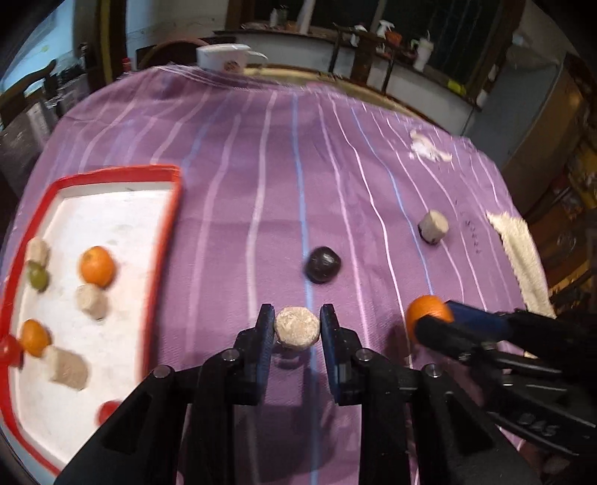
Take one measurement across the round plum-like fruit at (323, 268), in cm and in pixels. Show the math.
Actual span ≈ 2.7 cm
Endpoints: (309, 253), (333, 278)
Apparent span = √((333 - 309)² + (278 - 253)²) = 35 px
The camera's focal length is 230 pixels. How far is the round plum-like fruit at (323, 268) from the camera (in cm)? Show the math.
Distance from the camera = focal length · actual span / apparent span = 230 · 2.7 / 35 = 17.7 cm
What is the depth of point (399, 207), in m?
0.249
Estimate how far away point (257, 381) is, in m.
0.068
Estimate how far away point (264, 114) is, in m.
0.311
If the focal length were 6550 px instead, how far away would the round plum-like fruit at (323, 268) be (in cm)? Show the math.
Distance from the camera = focal length · actual span / apparent span = 6550 · 2.7 / 35 = 505.3 cm
